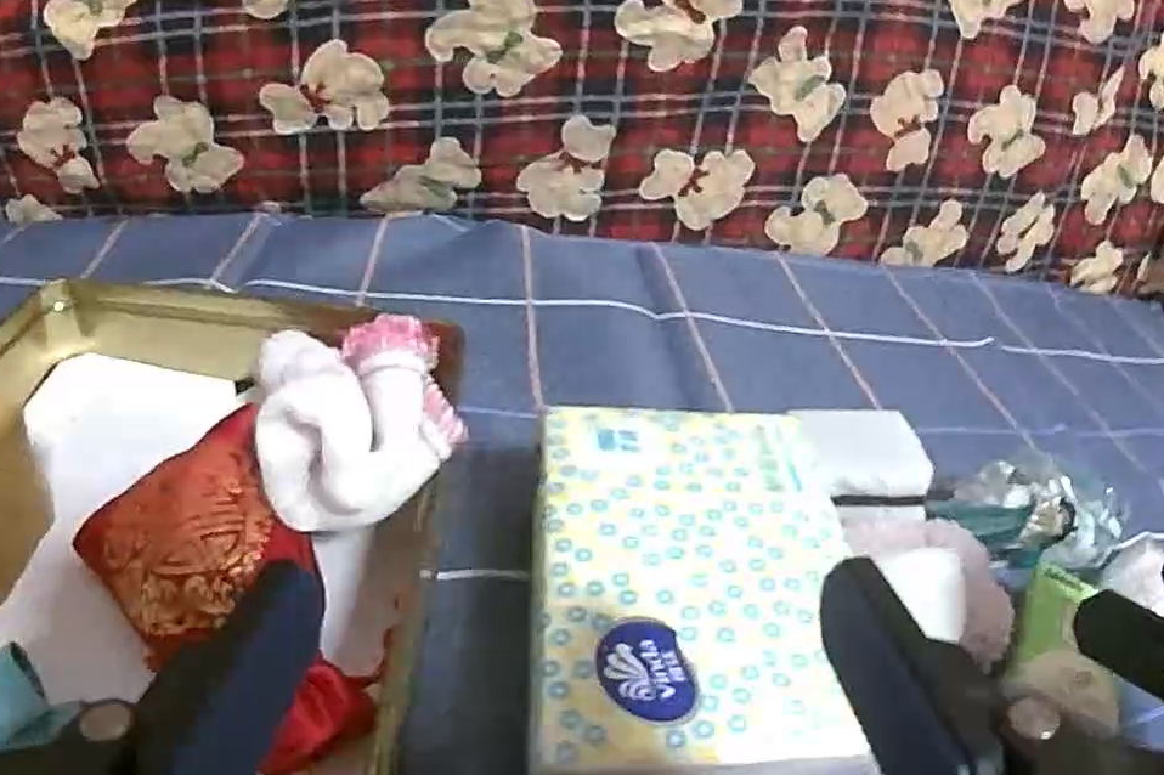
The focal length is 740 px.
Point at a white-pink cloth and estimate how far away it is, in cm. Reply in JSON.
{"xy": [355, 424], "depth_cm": 19.3}
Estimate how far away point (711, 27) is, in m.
0.411
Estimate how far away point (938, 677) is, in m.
0.077
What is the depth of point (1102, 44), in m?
0.426
